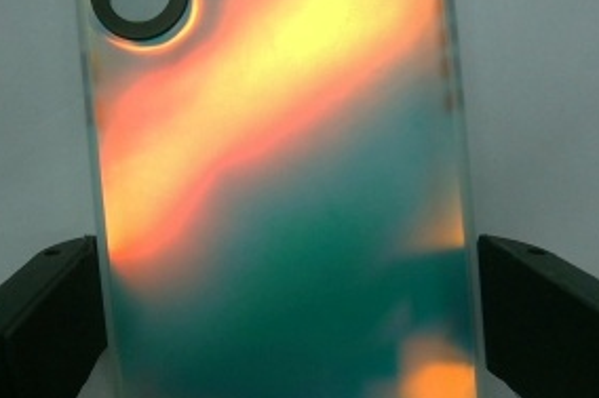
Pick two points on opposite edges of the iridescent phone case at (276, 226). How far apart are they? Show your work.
Actual size: about 7.1 cm
Opposite edges: (100, 234), (469, 219)
Size in the image = sqrt((469 - 100)^2 + (234 - 219)^2) = 369 px
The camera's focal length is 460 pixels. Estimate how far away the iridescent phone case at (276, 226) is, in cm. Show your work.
Depth = focal length * actual size / size in the image = 460 * 7.1 / 369 = 8.9 cm
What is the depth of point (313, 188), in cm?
8.6
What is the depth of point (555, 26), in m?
0.10
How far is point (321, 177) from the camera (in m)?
0.09
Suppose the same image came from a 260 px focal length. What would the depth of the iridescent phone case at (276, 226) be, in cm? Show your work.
Depth = focal length * actual size / size in the image = 260 * 7.1 / 369 = 5.0 cm
